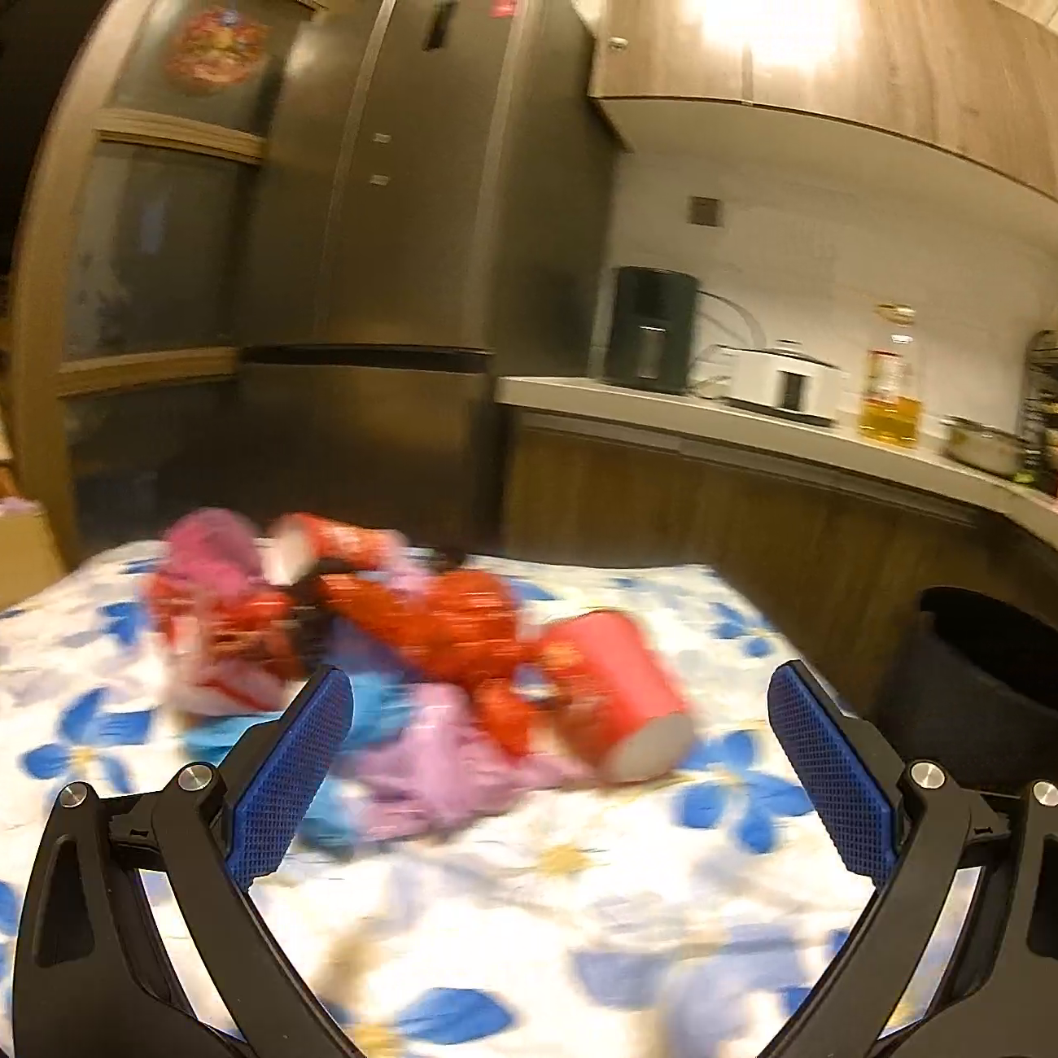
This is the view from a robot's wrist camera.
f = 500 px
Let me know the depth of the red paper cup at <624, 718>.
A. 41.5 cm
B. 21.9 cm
B. 21.9 cm
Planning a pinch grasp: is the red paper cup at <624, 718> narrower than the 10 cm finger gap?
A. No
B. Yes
B. Yes
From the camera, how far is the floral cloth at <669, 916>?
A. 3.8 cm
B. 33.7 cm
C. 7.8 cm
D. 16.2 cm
D. 16.2 cm
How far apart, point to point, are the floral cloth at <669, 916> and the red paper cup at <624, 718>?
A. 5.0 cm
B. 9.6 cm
B. 9.6 cm
